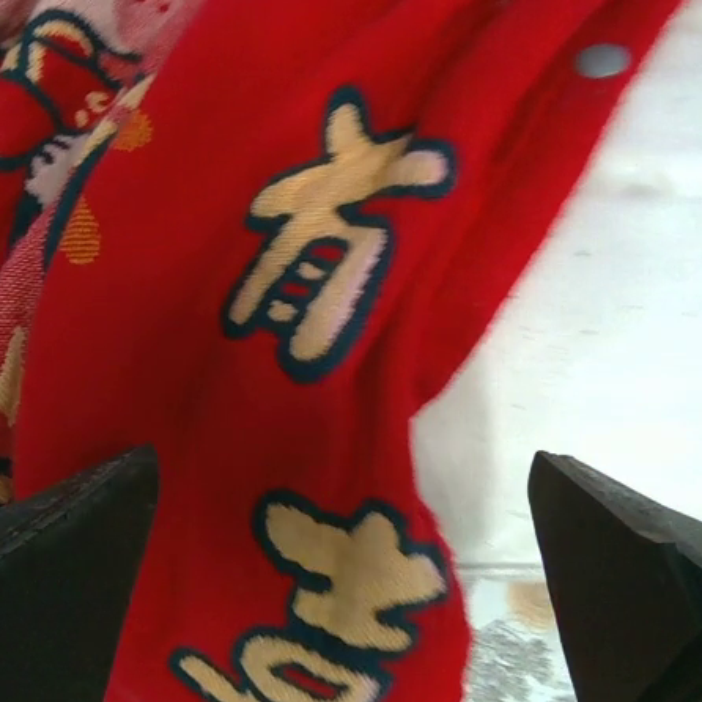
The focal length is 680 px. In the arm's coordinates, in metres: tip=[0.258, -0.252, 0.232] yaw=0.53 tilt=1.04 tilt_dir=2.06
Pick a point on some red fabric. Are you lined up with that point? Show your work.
Red fabric: at (293, 649)
Going straight down, the gripper lands at: (338, 471)
Gap right in the image: about -0.009 m
Gap up in the image: about -0.041 m
Image right, in the arm's axes = (cos(yaw), sin(yaw)) = (cos(0.53), sin(0.53)) = (0.863, 0.506)
Image up, in the arm's axes = (-sin(yaw), cos(yaw)) = (-0.506, 0.863)
Move = gap right * image right + gap up * image up = -0.009 * (0.863, 0.506) + (-0.041) * (-0.506, 0.863) = (0.013, -0.040) m
Goal = tip + move = (0.258, -0.252) + (0.013, -0.040) = (0.271, -0.292) m
Length of the move = sqrt(0.013^2 + (-0.040)^2) = 0.042 m
Lined up (within 0.02 m)? 0.042 >= 0.02, so no
